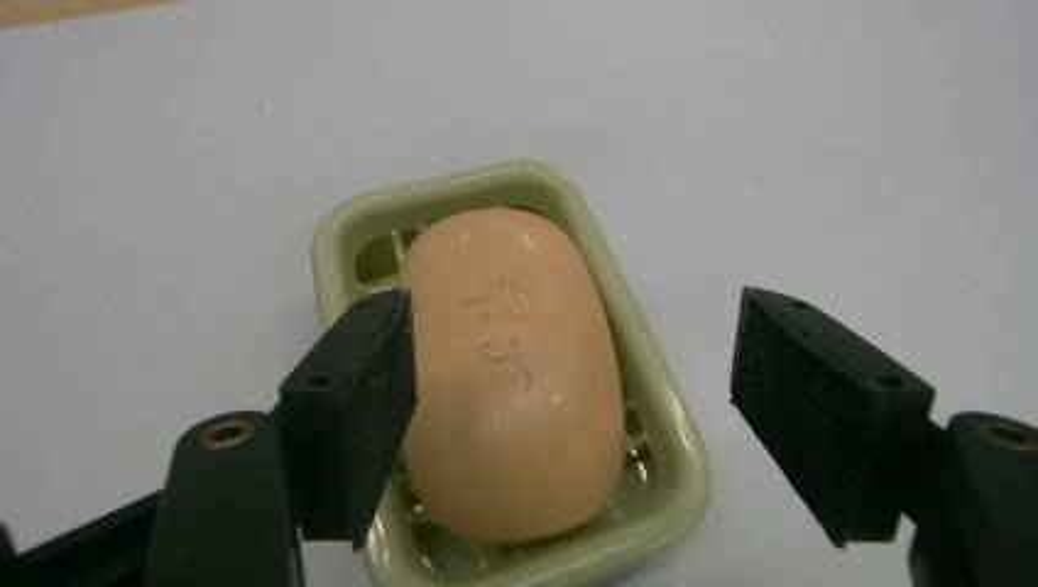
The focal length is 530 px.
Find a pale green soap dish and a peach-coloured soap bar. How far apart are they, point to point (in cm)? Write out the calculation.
Pale green soap dish: at (417, 556), depth ≈ 12.1 cm
Peach-coloured soap bar: at (512, 443), depth ≈ 11.4 cm
Gap across the image ≈ 3.5 cm
Depth gap = 12.1 - 11.4 = 0.7 cm
Straight-line distance = sqrt(gap across the image^2 + depth gap^2) = sqrt(3.5^2 + 0.7^2) = 3.6 cm
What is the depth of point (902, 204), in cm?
21.1
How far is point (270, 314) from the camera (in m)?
0.180
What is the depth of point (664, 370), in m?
0.140
